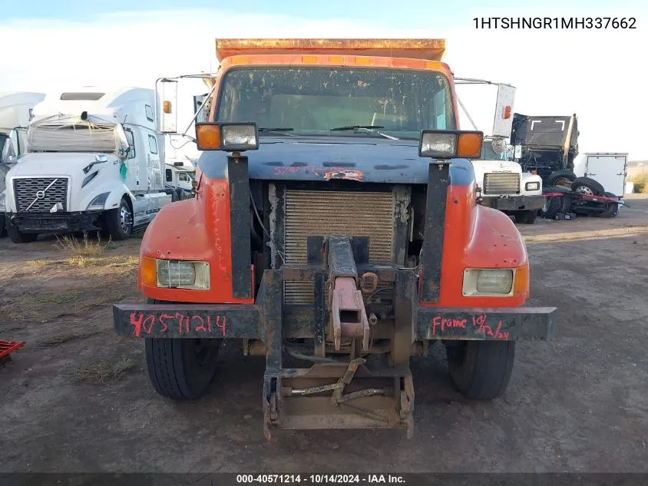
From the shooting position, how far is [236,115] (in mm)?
4055

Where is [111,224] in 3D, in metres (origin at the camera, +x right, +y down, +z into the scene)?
(-4.45, -0.39, 10.61)

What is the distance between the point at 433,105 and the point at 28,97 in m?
14.1

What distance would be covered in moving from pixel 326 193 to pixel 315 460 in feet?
5.19

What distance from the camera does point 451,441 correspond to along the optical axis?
3160 millimetres

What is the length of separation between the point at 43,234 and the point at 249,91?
32.1ft

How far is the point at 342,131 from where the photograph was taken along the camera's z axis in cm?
400

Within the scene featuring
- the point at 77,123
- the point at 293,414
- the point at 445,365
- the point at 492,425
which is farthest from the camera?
the point at 77,123

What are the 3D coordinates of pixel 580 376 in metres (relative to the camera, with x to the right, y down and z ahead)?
(2.09, 1.09, 4.12)

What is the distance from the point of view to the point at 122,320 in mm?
2790

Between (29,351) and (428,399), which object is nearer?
(428,399)

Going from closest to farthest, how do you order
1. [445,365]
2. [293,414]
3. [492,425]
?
[293,414]
[492,425]
[445,365]

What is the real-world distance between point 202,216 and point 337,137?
1296mm

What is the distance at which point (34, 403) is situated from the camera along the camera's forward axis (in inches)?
140

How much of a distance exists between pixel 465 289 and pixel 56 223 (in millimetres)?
9309

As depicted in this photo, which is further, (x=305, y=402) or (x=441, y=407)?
(x=441, y=407)

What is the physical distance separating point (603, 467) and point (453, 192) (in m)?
1.80

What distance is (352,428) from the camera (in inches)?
108

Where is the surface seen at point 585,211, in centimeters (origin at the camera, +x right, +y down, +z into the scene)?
(854, -103, 1649)

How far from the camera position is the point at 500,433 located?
3.26 metres

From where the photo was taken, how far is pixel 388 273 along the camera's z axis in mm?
2744

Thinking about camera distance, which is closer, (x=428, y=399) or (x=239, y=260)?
(x=239, y=260)

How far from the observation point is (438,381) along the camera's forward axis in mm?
3933
